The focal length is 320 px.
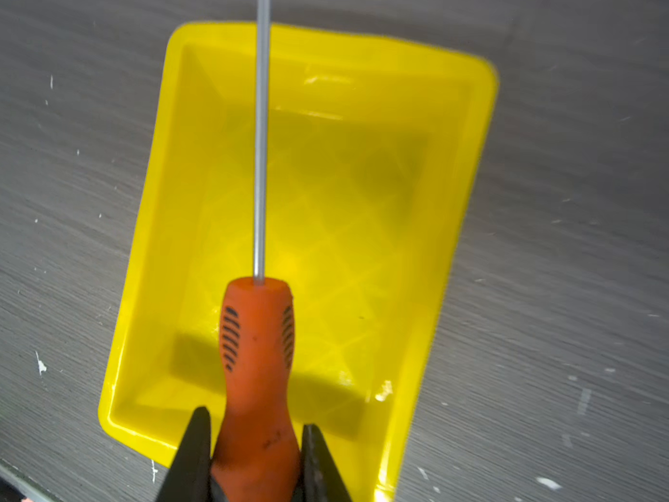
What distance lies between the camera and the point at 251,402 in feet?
0.22

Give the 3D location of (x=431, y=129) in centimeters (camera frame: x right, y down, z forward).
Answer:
(5.9, -7.2, 22.0)

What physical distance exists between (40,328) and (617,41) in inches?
19.16

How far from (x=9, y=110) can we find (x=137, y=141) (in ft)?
0.46

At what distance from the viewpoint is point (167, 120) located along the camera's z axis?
16.6 cm

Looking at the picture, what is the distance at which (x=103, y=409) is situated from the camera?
176 millimetres

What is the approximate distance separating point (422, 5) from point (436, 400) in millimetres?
259

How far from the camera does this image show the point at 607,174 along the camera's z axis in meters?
0.24

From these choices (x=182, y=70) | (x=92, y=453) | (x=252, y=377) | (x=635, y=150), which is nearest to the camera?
(x=252, y=377)

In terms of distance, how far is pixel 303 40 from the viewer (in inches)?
6.50

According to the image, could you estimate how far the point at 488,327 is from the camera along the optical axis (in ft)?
0.80

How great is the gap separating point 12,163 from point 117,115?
0.395ft

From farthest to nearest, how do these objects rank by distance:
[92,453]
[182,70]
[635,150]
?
[92,453] → [635,150] → [182,70]

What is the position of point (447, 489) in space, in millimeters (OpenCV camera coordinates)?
(76, 158, 248)

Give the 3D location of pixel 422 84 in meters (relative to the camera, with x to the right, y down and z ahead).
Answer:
(0.042, -0.078, 0.171)

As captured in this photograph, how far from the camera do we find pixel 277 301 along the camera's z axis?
73 millimetres

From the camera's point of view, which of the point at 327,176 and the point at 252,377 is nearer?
the point at 252,377

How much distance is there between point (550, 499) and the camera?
0.24 m

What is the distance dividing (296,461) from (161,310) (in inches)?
6.86

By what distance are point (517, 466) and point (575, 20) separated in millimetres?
274

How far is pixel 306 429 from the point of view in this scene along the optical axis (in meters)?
0.07

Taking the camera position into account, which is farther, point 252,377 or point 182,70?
point 182,70

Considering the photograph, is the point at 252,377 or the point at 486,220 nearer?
the point at 252,377
